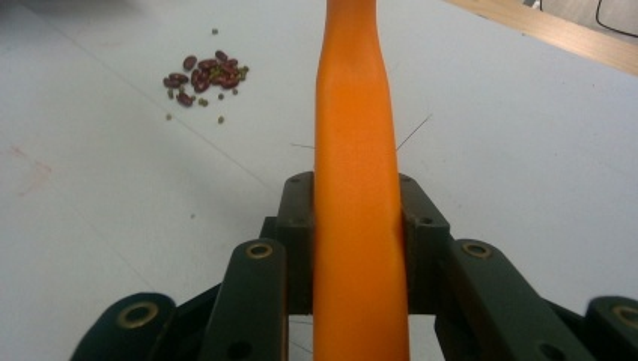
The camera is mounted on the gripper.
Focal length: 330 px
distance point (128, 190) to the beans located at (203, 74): 11.6 centimeters
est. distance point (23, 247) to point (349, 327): 21.9 centimeters
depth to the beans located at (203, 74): 27.5 centimeters
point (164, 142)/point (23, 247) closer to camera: Point (23, 247)
